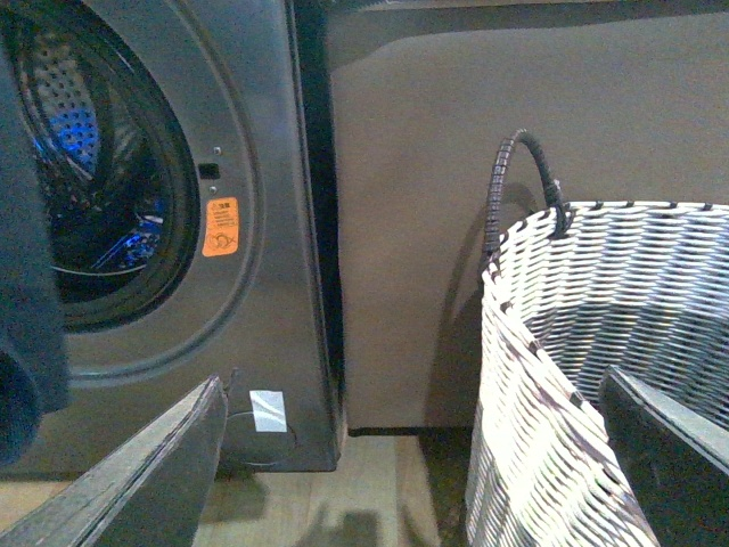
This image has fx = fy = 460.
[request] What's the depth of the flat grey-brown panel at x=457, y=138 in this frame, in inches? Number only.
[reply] 16.8
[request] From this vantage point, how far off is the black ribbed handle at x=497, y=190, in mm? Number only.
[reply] 319
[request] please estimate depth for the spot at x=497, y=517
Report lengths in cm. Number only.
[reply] 34.4
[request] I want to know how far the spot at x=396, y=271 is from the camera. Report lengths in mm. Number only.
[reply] 505
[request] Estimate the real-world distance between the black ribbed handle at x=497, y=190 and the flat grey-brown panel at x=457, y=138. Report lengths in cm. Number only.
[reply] 12.8
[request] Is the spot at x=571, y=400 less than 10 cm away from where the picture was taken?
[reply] nope
